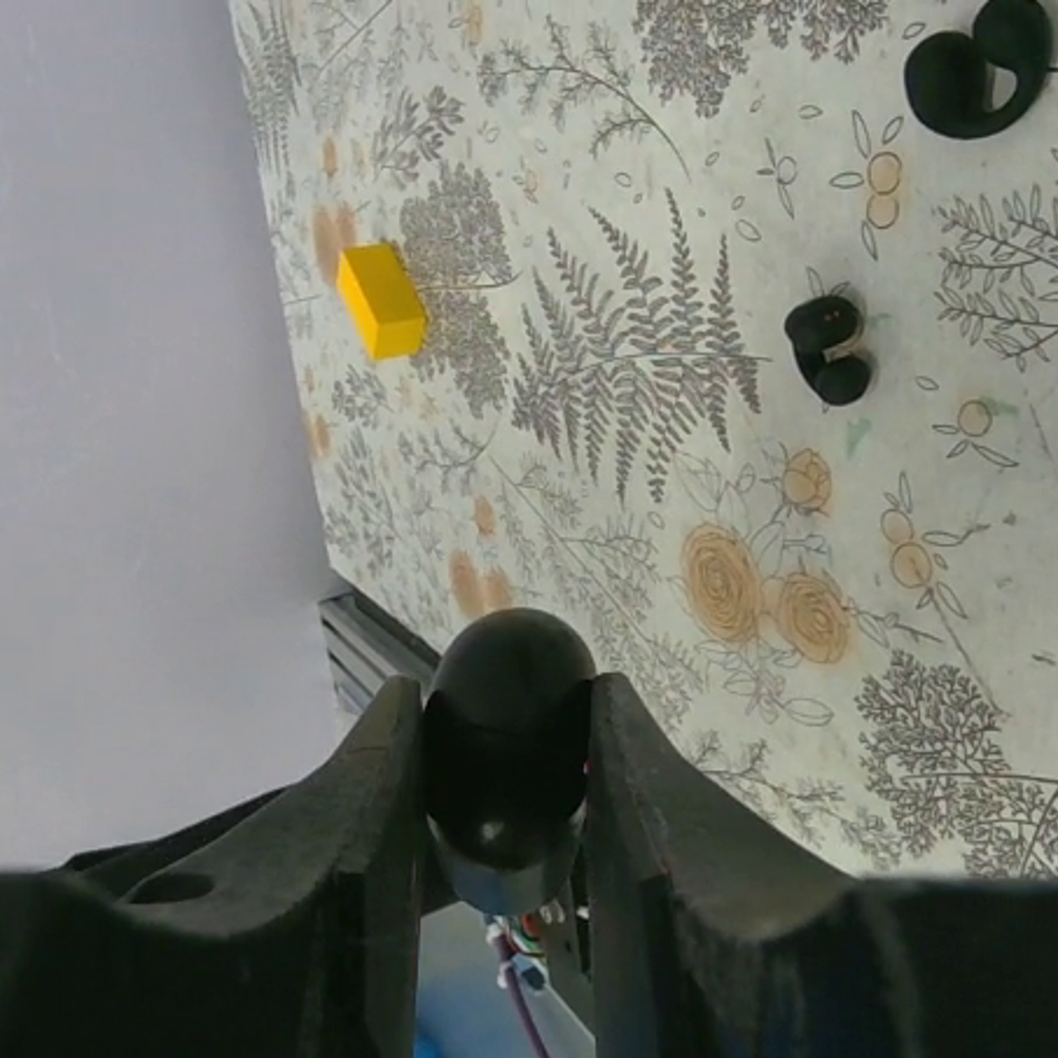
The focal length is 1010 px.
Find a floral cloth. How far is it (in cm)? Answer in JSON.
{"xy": [1045, 613], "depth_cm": 21.6}
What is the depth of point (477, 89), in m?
0.378
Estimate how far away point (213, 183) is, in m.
0.702
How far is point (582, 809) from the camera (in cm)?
14.7
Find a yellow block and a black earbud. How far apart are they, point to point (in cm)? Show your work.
Yellow block: at (377, 290), depth: about 47.4 cm
Black earbud: at (823, 325), depth: about 23.8 cm
Difference in the image plane: about 15.6 cm
Depth difference = 47.4 - 23.8 = 23.6 cm
Straight-line distance = sqrt(difference in the image plane^2 + depth difference^2) = sqrt(15.6^2 + 23.6^2) = 28.3 cm
